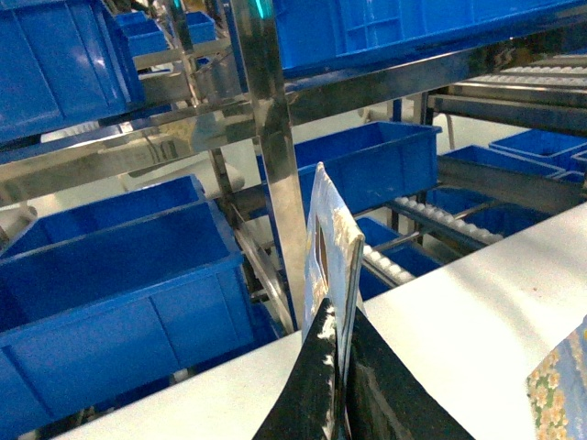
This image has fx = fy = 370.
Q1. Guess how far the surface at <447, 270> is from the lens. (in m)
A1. 0.636 m

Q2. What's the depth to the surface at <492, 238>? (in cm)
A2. 78.0 cm

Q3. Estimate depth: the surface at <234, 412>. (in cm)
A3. 48.0 cm

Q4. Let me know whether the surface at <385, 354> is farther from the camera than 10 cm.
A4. nope

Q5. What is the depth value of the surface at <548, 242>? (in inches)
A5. 26.2 in

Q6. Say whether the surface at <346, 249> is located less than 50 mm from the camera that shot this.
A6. nope

